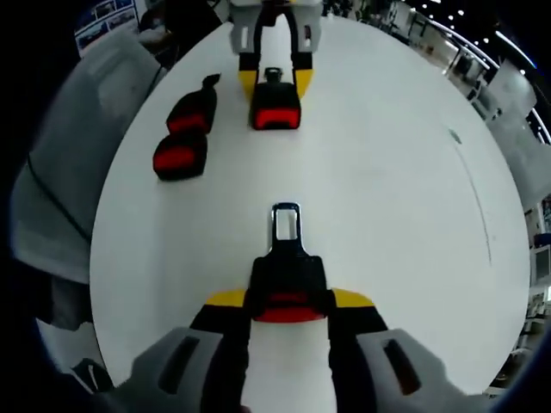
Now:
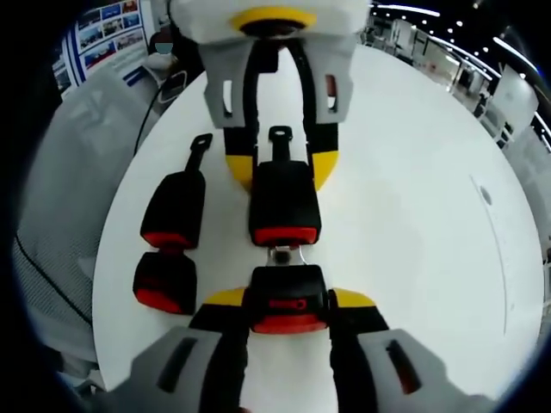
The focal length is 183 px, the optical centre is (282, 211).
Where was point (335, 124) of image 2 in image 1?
[310, 53]
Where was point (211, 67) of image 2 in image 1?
[236, 19]
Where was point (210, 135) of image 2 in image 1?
[218, 75]
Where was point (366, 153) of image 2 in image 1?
[341, 84]
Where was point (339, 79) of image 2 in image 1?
[312, 28]
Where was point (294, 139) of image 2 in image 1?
[283, 73]
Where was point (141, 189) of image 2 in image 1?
[157, 114]
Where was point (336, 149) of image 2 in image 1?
[311, 68]
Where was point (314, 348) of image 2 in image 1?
[305, 198]
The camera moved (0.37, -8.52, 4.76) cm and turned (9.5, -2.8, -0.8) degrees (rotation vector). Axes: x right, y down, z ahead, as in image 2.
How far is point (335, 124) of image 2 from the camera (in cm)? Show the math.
Match in image 1: (310, 53)
Lens distortion: too large to triangulate
Depth by eye ≈ 11.3 cm
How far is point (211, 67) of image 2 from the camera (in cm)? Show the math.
Match in image 1: (236, 19)
Lens distortion: too large to triangulate
Depth by eye ≈ 7.7 cm
